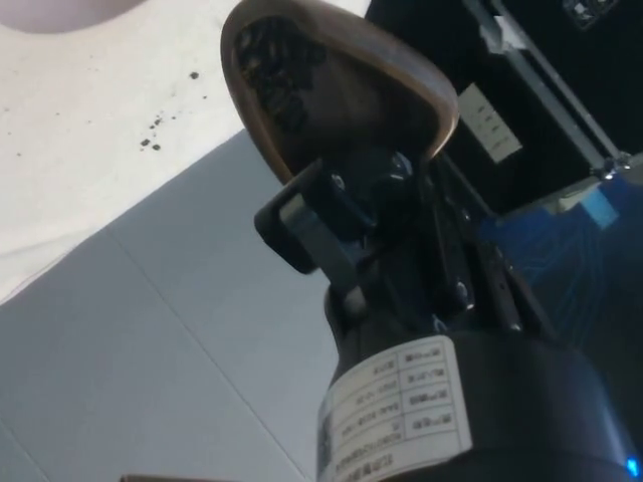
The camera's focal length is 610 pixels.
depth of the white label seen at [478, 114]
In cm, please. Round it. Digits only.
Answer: 241
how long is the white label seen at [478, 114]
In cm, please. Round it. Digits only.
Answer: 32
